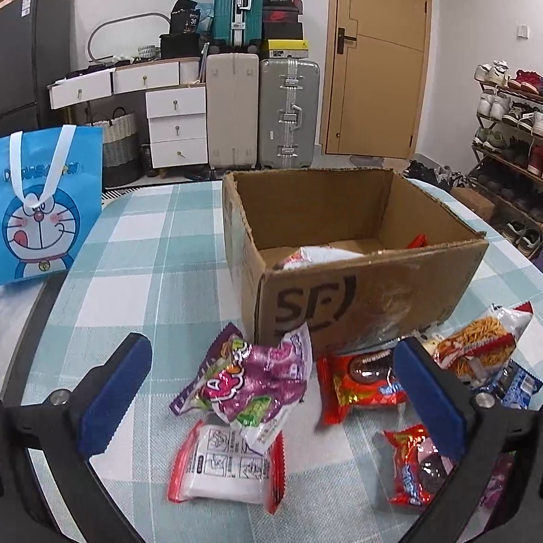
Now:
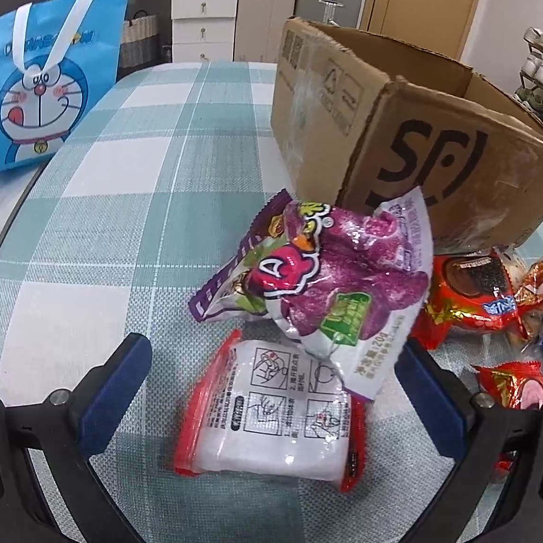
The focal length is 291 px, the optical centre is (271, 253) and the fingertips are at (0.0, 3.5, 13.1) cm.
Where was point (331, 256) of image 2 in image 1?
[250, 374]
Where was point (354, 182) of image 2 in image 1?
[261, 327]
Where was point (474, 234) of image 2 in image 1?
[382, 330]
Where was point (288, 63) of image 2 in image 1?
[228, 217]
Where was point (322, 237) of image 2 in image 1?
[243, 363]
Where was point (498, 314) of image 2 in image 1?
[392, 393]
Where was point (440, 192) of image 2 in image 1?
[331, 317]
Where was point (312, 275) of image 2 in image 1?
[239, 386]
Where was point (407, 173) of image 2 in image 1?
[297, 315]
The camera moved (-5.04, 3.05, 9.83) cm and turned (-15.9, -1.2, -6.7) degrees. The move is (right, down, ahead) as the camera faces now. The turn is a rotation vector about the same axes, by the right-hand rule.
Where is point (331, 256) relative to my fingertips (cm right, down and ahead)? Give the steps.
In image 1: (250, 374)
Lens distortion: small
Corrected for the turn = (250, 374) rotated by (15.9, 1.2, 6.7) degrees = (249, 285)
Parallax in x = 249 - 331 = -82 px
Pixels from centre = 249 - 271 = -22 px
Depth = (focal length × move right - pixels from centre × move ahead) / parallax = (291 × (-5.04) - (-22) × 9.83) / (-82) = (-1466.64 - (-216.26)) / (-82) = -1250.38 / (-82) = 15.2 cm
Right of the camera = (x - centre x) × depth / focal length = (331 - 271) × 15.2 / 291 = 3.1 cm
Down from the camera = (y - centre y) × depth / focal length = (256 - 253) × 15.2 / 291 = 0.2 cm
From the fingertips = (right, down, depth) - fingertips = (3.1, 0.2, 15.2) - (0.0, 3.5, 13.1) = (3.1, -3.3, 2.1) cm
Between the fingers? no
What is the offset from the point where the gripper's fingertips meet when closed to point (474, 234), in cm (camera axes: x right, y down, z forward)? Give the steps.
In image 1: (382, 330)
Lens distortion: too large to triangulate
Depth by eye ≈ 20.0 cm
Right of the camera ≈ 16.9 cm
Down from the camera ≈ -1.6 cm
From the fingertips = (right, down, depth) - fingertips = (16.9, -1.6, 20.0) - (0.0, 3.5, 13.1) = (16.9, -5.1, 6.9) cm
Between the fingers? no
